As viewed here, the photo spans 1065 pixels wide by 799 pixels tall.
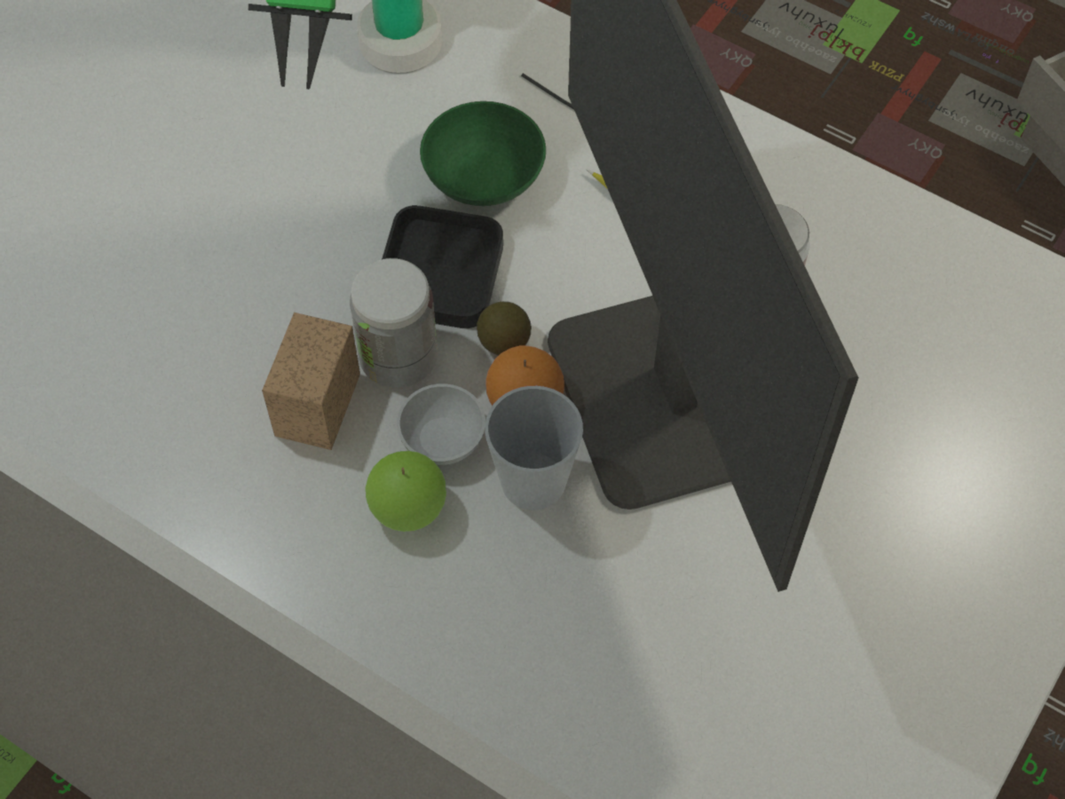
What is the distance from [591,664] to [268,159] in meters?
0.664

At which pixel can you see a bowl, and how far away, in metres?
[483, 153], 1.775 metres

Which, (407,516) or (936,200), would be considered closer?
(407,516)

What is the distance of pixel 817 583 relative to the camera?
5.019ft

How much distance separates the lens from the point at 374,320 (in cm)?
153.2

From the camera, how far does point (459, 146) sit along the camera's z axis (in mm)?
1773

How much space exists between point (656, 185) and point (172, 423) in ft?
1.776

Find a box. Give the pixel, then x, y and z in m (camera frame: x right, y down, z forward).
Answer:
(311, 381), at (-0.204, -0.017, 1.532)

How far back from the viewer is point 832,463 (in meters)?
1.592

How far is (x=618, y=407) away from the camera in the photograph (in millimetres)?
1611

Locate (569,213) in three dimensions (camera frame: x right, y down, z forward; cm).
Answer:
(3.9, -19.6, 174.0)

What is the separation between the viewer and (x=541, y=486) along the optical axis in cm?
150.9

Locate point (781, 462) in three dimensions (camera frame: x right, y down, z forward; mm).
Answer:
(191, 49, 1266)

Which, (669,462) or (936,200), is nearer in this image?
(669,462)

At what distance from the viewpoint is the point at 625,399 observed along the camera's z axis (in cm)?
161.6

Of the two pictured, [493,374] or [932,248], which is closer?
[493,374]

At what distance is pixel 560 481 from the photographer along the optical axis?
1.520 meters

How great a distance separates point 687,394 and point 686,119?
1.242 feet

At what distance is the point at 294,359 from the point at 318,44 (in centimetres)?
29.2
